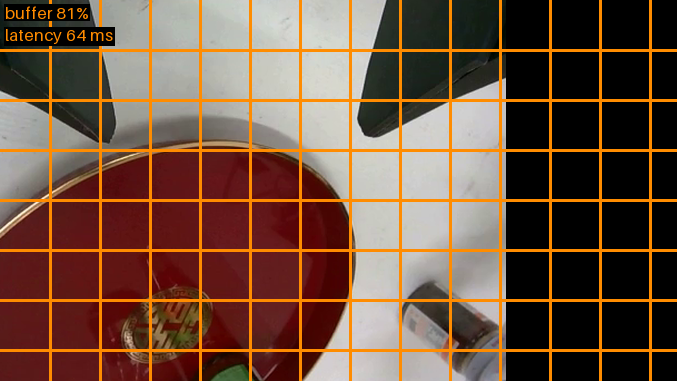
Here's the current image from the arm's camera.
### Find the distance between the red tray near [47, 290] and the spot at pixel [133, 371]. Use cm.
10.6cm.

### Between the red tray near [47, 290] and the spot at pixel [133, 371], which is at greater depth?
The spot at pixel [133, 371].

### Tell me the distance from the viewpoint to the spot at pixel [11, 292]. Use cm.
23.8cm.

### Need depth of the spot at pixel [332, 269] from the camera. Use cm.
36.9cm.

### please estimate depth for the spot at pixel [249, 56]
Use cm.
25.5cm.

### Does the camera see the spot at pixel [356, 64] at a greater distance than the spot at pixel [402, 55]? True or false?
True.

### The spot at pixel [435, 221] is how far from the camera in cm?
43.8cm.

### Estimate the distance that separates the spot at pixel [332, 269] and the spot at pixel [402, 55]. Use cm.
27.3cm.

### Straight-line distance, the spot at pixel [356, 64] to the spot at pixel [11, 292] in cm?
25.8cm.

